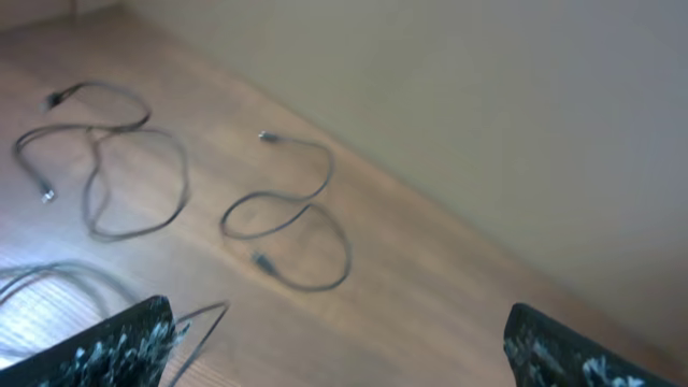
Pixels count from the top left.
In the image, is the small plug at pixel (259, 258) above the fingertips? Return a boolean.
true
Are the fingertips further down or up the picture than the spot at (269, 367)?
up
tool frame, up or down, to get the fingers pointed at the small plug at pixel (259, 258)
down
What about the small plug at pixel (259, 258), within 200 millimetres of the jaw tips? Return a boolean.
false
